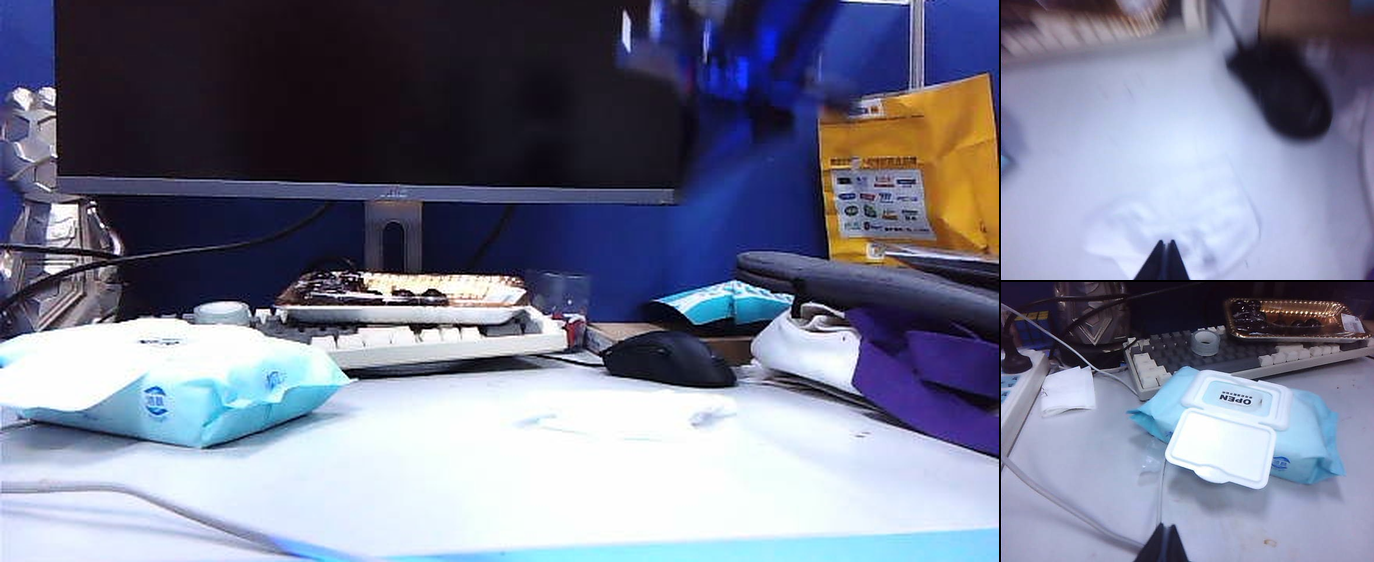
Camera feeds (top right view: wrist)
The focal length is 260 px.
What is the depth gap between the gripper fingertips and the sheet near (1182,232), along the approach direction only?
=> 0.105 m or so.
